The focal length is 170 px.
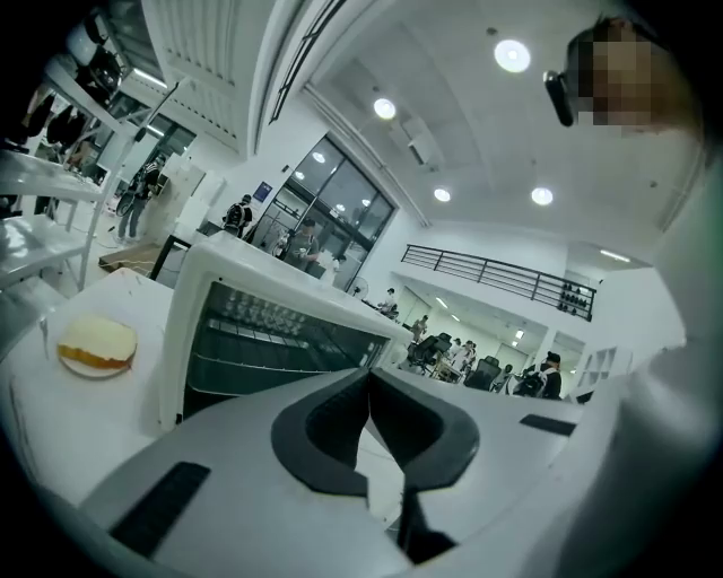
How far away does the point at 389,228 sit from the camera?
5.289 meters

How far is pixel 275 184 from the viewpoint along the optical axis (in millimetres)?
3233

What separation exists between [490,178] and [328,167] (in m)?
4.191

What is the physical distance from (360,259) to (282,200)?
277.0 cm

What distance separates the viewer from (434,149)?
3393 mm

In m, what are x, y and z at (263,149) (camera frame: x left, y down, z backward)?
(2.208, -3.002, -2.798)

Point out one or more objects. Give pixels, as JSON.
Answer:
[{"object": "oven", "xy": [272, 329]}]

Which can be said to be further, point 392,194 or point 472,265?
point 392,194

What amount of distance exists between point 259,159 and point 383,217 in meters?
3.922

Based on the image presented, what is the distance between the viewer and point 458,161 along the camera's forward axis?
3.367m

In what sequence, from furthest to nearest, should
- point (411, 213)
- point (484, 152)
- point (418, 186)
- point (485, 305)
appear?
1. point (411, 213)
2. point (418, 186)
3. point (485, 305)
4. point (484, 152)

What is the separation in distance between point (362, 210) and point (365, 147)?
1.822m

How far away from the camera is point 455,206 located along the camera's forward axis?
463.2 cm

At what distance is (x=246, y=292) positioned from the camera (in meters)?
0.143

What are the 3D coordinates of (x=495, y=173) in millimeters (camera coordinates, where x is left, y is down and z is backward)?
(-3116, -2726, -3043)

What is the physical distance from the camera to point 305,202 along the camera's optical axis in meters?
3.913

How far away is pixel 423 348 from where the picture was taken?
2.948 meters

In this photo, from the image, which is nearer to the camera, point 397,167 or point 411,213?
point 397,167
